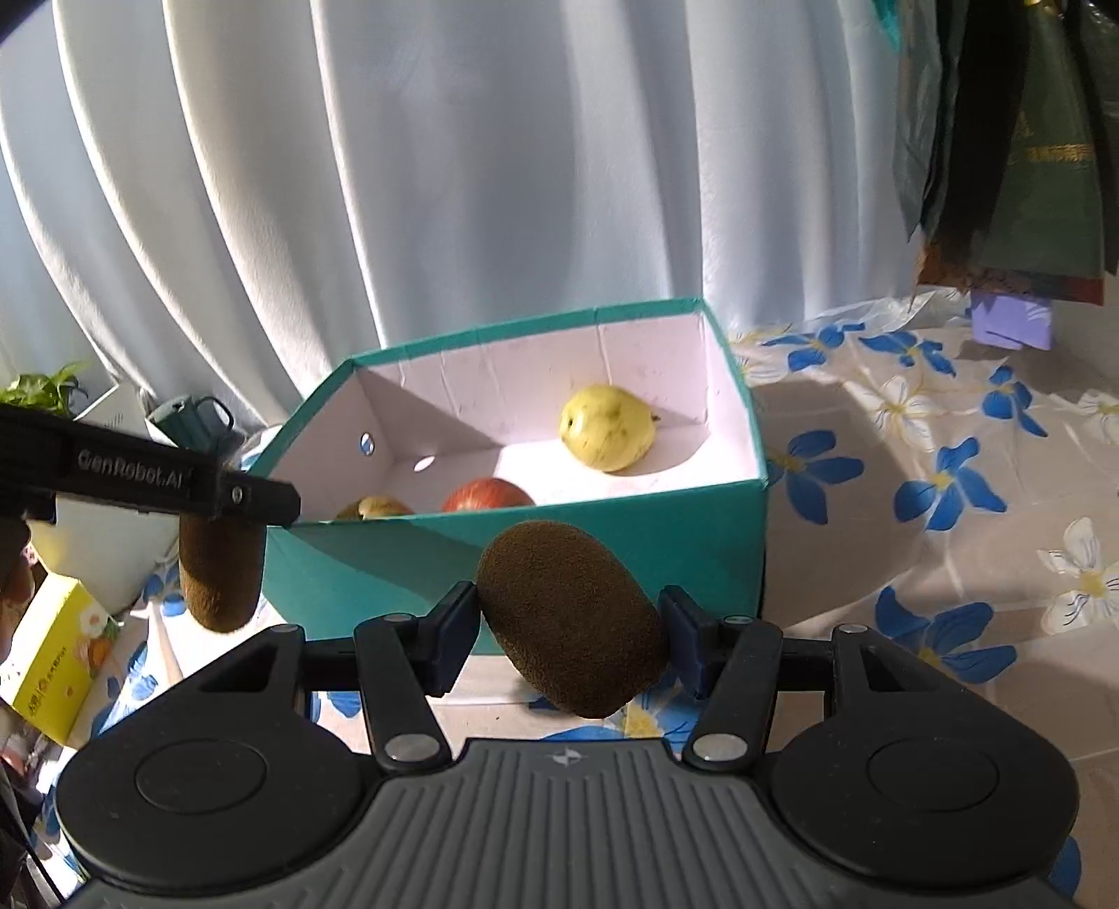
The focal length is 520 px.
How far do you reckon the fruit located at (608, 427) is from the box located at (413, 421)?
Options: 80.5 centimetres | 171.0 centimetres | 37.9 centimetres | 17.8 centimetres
17.8 centimetres
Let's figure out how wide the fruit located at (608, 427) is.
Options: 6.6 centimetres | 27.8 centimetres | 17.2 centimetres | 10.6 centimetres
6.6 centimetres
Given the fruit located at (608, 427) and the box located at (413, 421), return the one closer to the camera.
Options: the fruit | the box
the fruit
